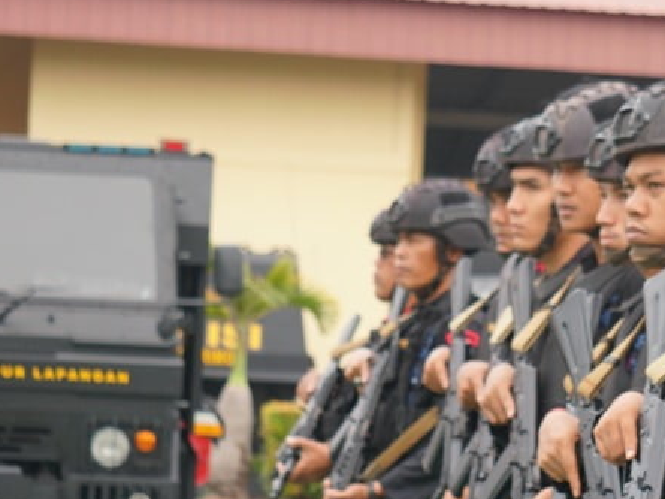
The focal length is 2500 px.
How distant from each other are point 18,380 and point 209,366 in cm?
426

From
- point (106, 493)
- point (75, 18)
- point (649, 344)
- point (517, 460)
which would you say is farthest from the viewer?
point (75, 18)

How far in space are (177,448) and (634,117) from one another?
281 inches

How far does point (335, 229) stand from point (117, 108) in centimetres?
222

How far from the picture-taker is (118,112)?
22611 millimetres

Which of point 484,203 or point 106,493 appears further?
point 106,493

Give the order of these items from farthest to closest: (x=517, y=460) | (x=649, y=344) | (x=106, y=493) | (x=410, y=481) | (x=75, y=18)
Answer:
1. (x=75, y=18)
2. (x=106, y=493)
3. (x=410, y=481)
4. (x=517, y=460)
5. (x=649, y=344)

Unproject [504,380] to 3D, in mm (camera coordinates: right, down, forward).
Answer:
(481, 366, 6995)

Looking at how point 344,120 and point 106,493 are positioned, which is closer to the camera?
point 106,493

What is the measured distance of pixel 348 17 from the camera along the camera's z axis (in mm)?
21843

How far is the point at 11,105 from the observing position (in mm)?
25855

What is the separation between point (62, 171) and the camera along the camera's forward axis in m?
13.6

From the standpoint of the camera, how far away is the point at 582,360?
6208 mm

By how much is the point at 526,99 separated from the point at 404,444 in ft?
67.1

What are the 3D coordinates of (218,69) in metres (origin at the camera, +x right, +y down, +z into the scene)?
(-1.01, -1.61, 22.68)

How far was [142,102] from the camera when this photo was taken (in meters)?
22.6

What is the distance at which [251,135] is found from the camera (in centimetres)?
2272

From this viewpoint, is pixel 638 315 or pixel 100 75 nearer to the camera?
pixel 638 315

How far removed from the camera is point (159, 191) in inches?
535

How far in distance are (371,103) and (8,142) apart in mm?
9386

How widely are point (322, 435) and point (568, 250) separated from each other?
2875 millimetres

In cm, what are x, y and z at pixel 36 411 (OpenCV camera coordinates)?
(-150, 83, 1286)

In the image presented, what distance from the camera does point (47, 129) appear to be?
22.6 meters
